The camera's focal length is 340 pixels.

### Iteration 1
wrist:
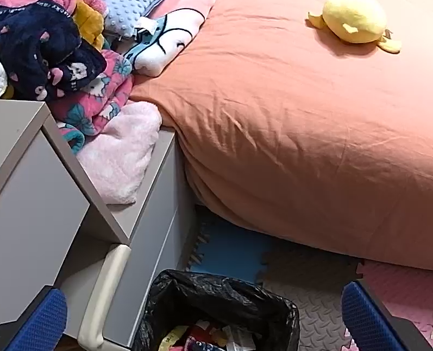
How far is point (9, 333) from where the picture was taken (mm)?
74

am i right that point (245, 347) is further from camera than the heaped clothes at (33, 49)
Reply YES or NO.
YES

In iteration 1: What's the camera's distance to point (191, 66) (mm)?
745


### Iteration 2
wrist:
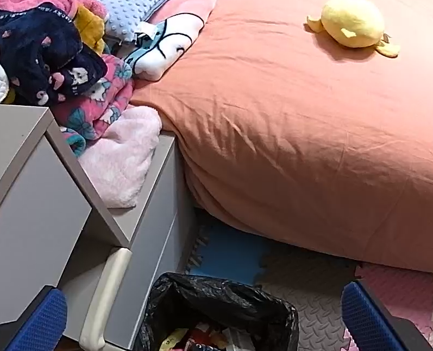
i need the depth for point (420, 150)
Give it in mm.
620

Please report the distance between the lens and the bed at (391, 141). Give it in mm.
633

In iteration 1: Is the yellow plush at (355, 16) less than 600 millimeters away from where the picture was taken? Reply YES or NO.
NO

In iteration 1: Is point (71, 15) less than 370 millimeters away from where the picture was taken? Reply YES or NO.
NO

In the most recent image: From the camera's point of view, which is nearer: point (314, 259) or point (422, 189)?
point (422, 189)

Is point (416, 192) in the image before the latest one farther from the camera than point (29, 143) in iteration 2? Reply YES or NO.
YES

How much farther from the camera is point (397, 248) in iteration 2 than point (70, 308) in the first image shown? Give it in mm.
302

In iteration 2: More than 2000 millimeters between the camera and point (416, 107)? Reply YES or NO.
NO

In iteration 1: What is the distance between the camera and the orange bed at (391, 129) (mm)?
631

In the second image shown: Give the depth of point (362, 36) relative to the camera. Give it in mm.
758

